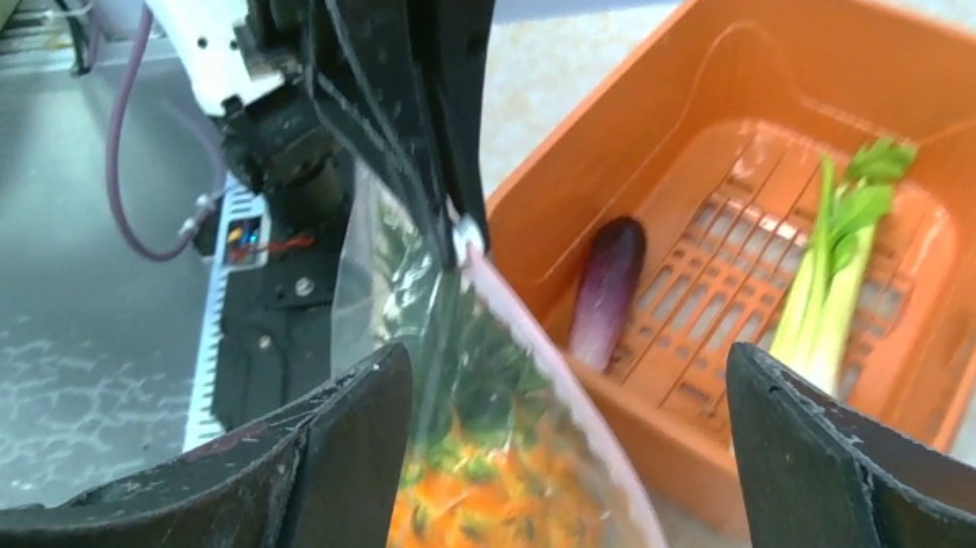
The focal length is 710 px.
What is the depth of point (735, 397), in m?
0.146
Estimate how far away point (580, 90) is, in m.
0.722
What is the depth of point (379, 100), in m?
0.206
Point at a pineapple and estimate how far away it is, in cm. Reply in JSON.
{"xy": [492, 525], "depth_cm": 26.4}
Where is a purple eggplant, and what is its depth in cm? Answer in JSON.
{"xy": [606, 292], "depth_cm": 51.0}
